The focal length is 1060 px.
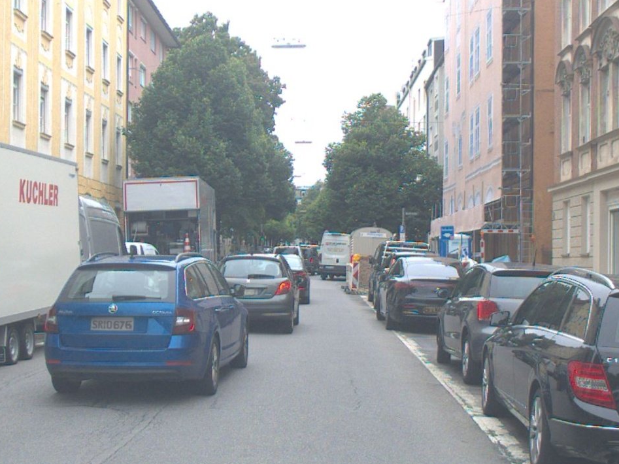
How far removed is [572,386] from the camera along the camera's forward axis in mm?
6970

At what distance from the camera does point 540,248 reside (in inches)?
1658

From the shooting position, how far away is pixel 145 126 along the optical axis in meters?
53.5

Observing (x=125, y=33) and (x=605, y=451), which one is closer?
(x=605, y=451)

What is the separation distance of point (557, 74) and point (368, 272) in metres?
10.4

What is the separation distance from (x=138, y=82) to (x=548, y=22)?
27843 mm

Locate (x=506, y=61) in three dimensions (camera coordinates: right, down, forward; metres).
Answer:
(8.96, -7.43, 48.89)

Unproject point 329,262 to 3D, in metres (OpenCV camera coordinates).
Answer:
(1.16, 1.69, 62.12)

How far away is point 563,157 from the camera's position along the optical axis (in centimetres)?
3729

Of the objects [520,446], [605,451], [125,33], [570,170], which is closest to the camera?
[605,451]

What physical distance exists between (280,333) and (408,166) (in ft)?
162

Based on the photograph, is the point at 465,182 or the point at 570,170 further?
the point at 465,182

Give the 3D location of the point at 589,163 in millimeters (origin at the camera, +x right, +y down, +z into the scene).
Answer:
(8862, -2073, 34090)

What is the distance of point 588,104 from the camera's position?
114 feet

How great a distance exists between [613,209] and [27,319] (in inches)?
866

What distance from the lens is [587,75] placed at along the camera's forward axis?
3414 centimetres

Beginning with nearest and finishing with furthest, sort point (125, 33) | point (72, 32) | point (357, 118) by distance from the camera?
point (72, 32) → point (125, 33) → point (357, 118)

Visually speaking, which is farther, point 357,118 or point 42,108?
point 357,118

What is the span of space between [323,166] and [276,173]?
249 inches

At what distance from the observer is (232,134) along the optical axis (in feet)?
179

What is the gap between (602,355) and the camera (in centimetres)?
706

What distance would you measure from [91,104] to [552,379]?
145 feet

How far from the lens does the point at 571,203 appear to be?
3713 cm
